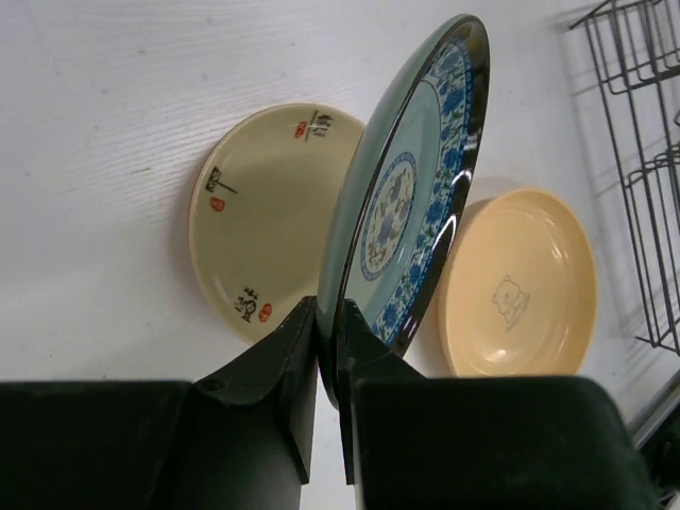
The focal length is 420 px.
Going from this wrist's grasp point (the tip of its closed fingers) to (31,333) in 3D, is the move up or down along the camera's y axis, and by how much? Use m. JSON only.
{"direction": "down", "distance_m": 0.019}

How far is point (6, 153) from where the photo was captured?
0.641ft

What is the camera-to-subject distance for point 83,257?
0.695 feet

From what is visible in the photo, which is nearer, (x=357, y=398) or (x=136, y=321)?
(x=357, y=398)

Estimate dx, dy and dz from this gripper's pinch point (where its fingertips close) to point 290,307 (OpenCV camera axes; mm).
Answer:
(-26, 12, 101)

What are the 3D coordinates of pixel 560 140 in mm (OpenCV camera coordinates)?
(213, -118, 405)

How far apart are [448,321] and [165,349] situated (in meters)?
0.195

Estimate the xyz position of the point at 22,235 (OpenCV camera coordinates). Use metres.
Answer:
(-0.155, -0.012, 0.199)

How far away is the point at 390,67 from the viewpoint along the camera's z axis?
30.1 centimetres

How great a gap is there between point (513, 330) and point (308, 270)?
8.58 inches

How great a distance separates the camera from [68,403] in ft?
0.108

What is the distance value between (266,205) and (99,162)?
0.290ft

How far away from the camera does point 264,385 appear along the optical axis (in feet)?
0.243

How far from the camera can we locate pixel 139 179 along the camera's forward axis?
0.223 metres

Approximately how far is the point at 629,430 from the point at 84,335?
0.574m

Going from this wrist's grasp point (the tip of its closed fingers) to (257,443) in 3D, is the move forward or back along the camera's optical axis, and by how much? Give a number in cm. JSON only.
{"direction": "back", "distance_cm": 9.7}

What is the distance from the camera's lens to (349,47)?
284 millimetres

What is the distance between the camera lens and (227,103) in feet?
0.804

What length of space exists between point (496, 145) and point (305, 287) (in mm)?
221

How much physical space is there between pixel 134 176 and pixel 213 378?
0.596ft

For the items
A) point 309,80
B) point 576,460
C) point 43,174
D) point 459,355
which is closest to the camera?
point 576,460

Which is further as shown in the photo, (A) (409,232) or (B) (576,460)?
(A) (409,232)

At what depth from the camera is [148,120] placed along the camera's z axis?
0.225m

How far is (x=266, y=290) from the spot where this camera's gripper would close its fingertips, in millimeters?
98

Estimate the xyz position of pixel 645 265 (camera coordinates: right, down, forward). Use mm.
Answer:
(357, 5, 485)

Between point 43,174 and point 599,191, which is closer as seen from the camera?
point 43,174

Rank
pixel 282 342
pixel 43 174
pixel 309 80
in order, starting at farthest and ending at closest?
pixel 309 80 → pixel 43 174 → pixel 282 342
